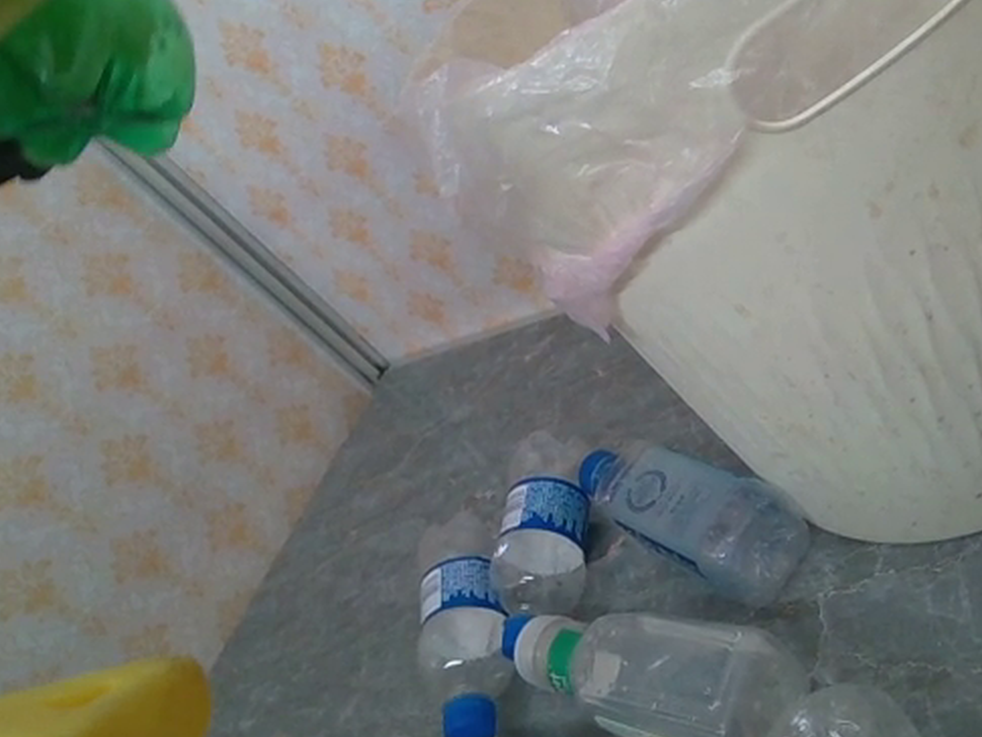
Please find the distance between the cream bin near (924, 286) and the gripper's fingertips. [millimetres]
Something like 227 mm.
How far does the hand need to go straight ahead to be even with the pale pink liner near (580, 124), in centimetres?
I'd say 17.3 cm.
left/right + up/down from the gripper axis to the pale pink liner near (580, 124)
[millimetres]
The gripper should go 8 mm left and 44 mm up.
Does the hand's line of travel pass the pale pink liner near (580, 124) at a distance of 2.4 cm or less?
no
